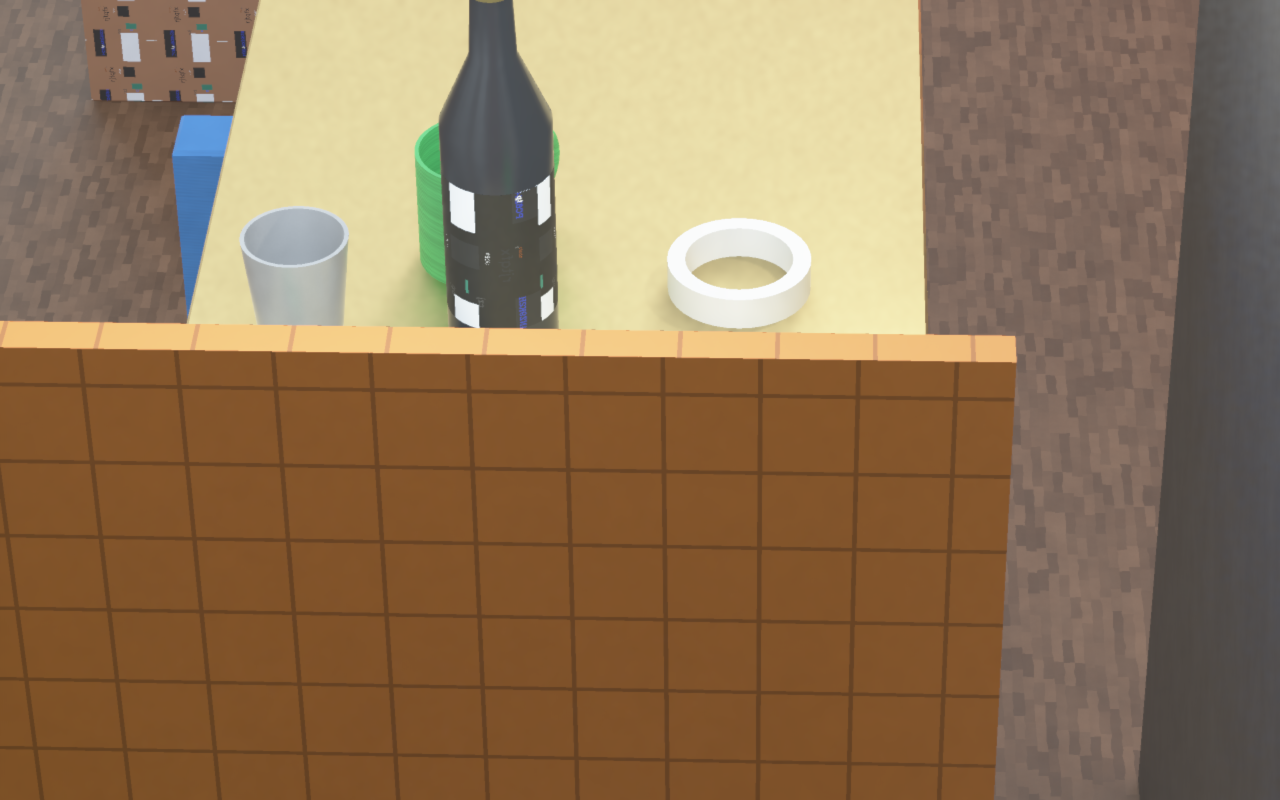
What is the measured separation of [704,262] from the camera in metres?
2.934

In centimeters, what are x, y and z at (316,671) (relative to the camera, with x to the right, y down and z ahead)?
(-15.2, 12.8, 194.9)

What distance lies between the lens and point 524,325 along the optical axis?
9.198 feet

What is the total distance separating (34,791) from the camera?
200.2 centimetres

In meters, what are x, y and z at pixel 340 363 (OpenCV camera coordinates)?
(-0.133, -0.016, 1.841)

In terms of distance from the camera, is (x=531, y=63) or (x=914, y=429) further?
(x=531, y=63)

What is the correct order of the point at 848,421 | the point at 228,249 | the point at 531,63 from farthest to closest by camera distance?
the point at 531,63
the point at 228,249
the point at 848,421

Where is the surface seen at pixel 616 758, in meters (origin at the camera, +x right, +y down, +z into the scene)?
(-0.011, 0.171, 1.973)

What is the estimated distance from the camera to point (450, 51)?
10.392 feet

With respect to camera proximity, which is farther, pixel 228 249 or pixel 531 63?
pixel 531 63

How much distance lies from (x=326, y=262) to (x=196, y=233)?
4.481ft

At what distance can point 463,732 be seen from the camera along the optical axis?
6.455 feet

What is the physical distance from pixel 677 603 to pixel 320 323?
91.0 cm

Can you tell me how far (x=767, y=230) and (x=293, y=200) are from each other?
35.2 centimetres

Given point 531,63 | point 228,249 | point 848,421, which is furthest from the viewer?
point 531,63

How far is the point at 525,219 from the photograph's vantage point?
9.036ft

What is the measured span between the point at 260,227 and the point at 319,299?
70 millimetres

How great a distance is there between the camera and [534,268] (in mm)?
2782

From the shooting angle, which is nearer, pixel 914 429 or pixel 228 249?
pixel 914 429

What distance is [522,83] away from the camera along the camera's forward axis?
2.715 meters

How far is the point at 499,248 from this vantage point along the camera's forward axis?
2762 mm

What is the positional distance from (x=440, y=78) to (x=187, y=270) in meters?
1.037

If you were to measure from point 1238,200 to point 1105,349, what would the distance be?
1401 mm
